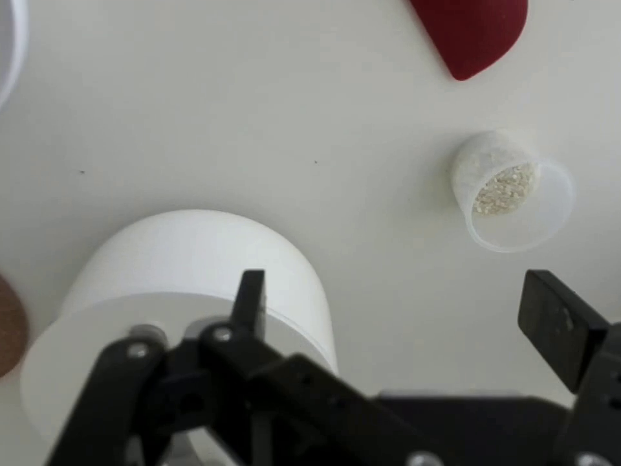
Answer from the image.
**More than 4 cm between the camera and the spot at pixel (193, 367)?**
yep

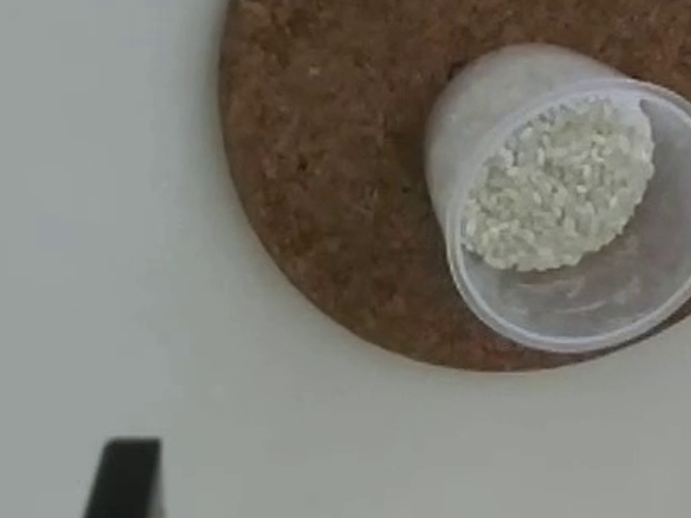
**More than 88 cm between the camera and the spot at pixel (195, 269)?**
nope

